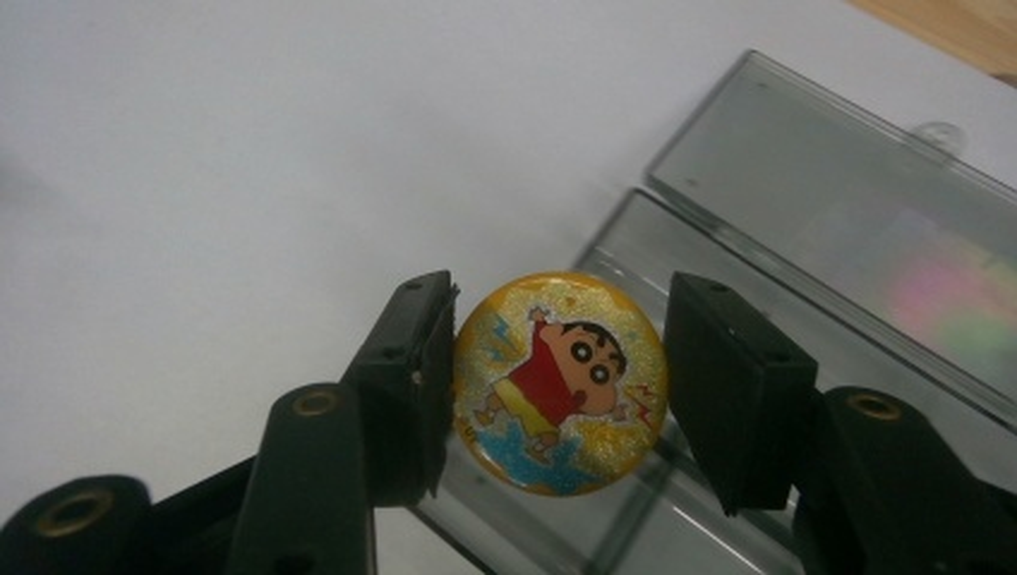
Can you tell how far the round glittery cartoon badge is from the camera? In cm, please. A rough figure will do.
8 centimetres
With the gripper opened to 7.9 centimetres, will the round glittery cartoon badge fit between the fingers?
Yes
